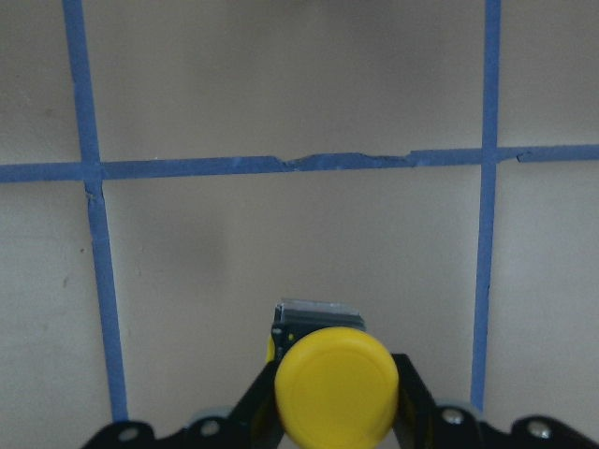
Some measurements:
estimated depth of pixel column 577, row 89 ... 26.7 centimetres
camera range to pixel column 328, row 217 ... 26.4 centimetres
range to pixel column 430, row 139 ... 26.3 centimetres
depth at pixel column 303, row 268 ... 26.9 centimetres
